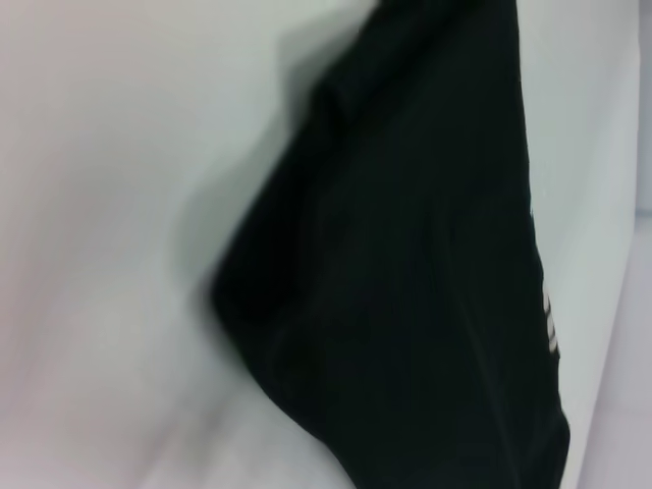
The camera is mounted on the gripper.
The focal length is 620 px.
Depth of point column 553, row 168 from the viewer? Report lengths in centimetres. Leave out the unit.
52.6

Is point column 513, row 253 further back in the scene than point column 98, row 440? Write 1 for yes and 0 for no.
1

Give me the depth of point column 458, row 368. Report lengths in centimetres. Leave out the unit.
33.3

Kindly provide the distance between point column 470, row 65 and point column 553, row 168. Report lengths in centimetres. Leave out the unit.
27.7

does point column 195, row 42 sit further than 20 cm away from the lens
Write 1 for yes and 0 for no.
0

the depth at point column 359, row 335? Report lengths in centimetres. Leave out the unit.
23.7

Where along the depth axis is point column 470, row 65, counting from the camera? Report lengths in centimetres. Leave out the unit.
28.1

